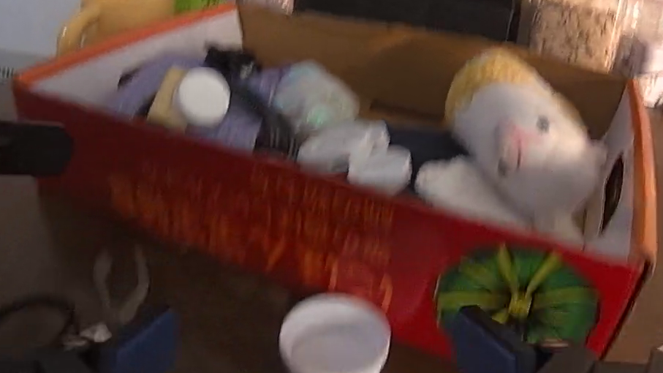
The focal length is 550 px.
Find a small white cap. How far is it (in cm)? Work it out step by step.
Location: (205, 95)
Endpoints: (178, 84), (226, 111)
Span in pixels = √((226 − 178)² + (111 − 84)²) = 55 px
Real span ≈ 2.9 cm
Distance from the camera = focal length × real span ÷ span in pixels = 550 × 2.9 ÷ 55 = 29.0 cm
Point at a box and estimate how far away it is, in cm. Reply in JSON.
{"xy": [286, 224], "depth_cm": 20.9}
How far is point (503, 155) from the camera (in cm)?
23.2
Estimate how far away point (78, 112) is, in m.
0.245
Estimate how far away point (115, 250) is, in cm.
26.1
